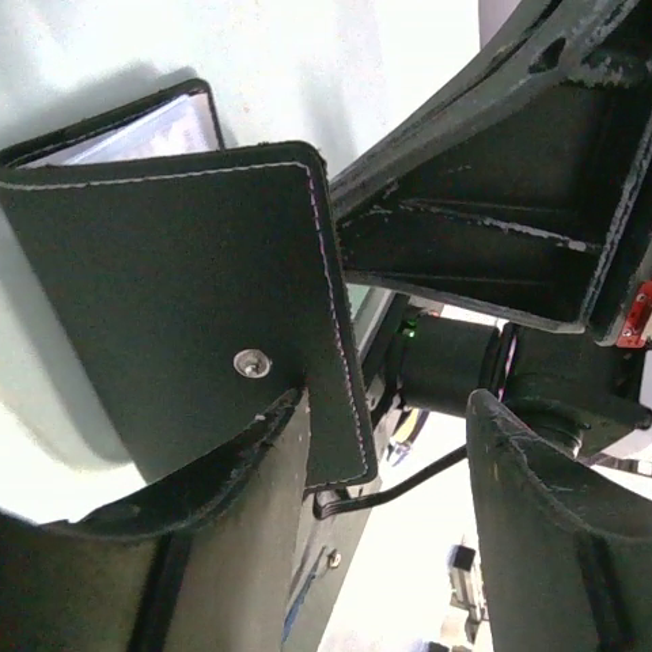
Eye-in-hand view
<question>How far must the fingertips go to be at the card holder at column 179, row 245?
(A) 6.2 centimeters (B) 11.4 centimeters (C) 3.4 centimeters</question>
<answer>(A) 6.2 centimeters</answer>
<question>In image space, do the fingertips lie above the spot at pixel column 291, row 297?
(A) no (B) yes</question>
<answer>(A) no</answer>
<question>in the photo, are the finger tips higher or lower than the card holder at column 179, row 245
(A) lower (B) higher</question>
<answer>(A) lower</answer>
